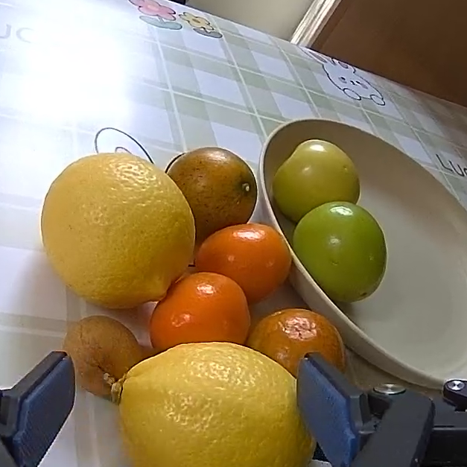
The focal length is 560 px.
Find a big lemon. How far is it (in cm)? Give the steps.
Position in the image: (118, 225)
Edges: (54, 179), (175, 277)
Size in pixels = sqrt((175 - 54)^2 + (277 - 179)^2) = 156 px
True size: about 5.5 cm
Depth = focal length * true size / size in pixels = 560 * 5.5 / 156 = 19.7 cm
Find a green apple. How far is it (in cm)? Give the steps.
Position in the image: (337, 238)
Edges: (313, 209), (375, 289)
Size in pixels = sqrt((375 - 313)^2 + (289 - 209)^2) = 101 px
True size: about 4.7 cm
Depth = focal length * true size / size in pixels = 560 * 4.7 / 101 = 26.1 cm
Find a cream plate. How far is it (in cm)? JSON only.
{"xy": [440, 319], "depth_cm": 29.9}
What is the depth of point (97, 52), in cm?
33.9
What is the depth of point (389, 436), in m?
0.082
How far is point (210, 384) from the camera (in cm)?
14.3
